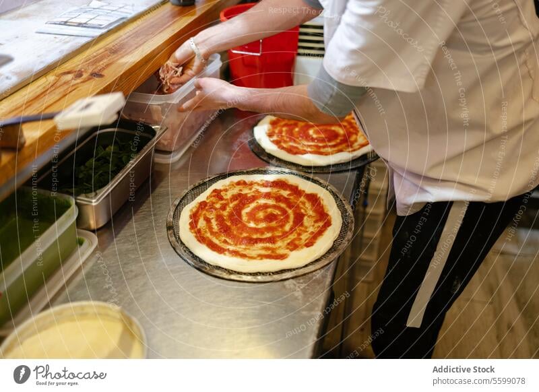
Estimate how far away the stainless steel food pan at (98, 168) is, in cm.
98.4
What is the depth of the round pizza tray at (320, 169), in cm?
125.5
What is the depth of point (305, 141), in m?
1.324
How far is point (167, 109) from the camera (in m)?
1.118
